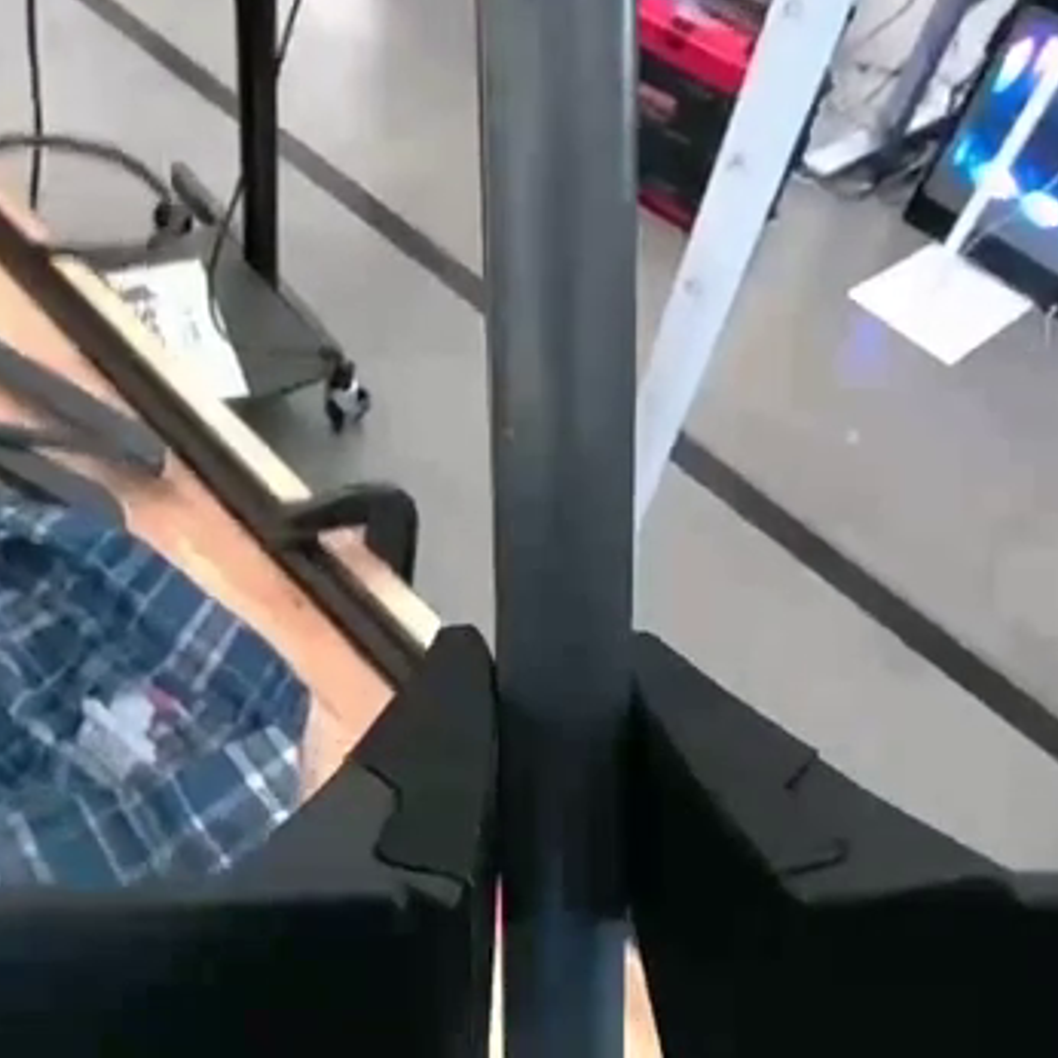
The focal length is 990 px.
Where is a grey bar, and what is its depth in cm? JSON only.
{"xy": [558, 32], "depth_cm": 7.3}
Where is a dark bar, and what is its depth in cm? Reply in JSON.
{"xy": [258, 7], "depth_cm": 122.4}
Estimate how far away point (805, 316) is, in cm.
192.6
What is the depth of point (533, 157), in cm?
7.6
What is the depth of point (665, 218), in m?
2.038
